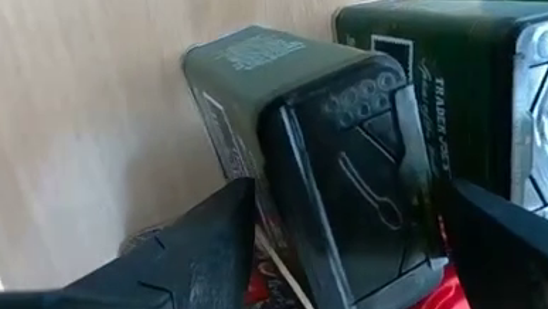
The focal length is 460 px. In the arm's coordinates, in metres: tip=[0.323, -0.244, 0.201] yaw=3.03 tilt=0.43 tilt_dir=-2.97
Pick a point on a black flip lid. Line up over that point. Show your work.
Black flip lid: at (336, 194)
Spot straight below the gripper: (353, 196)
Error right in the image ~ -0.010 m
Error up in the image ~ 0.007 m
Image right, in the arm's axes = (cos(yaw), sin(yaw)) = (cos(3.03), sin(3.03)) = (-0.994, 0.111)
Image up, in the arm's axes = (-sin(yaw), cos(yaw)) = (-0.111, -0.994)
Move = error right * image right + error up * image up = -0.010 * (-0.994, 0.111) + 0.007 * (-0.111, -0.994) = (0.009, -0.008) m
Target = tip + move = (0.323, -0.244) + (0.009, -0.008) = (0.332, -0.252) m
Distance to move = sqrt(0.009**2 + (-0.008)**2) = 0.012 m
Lined up before the move (within 0.02 m)? 0.012 < 0.02, so yes
